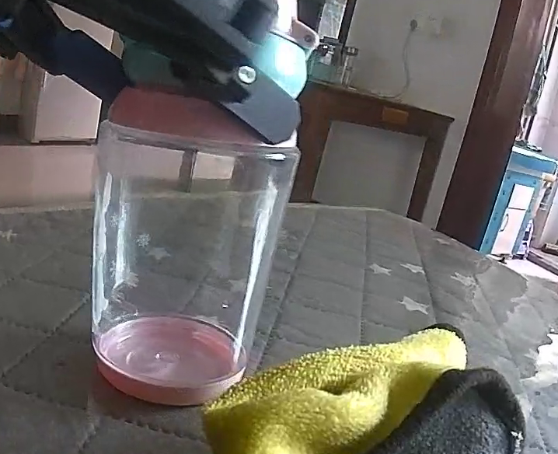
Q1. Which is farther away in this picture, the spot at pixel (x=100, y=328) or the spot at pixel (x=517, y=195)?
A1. spot at pixel (x=517, y=195)

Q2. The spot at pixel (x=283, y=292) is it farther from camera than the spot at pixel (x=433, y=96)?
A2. No

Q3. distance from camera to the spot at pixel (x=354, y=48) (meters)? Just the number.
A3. 2.86

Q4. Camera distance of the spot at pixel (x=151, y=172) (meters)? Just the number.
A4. 0.20

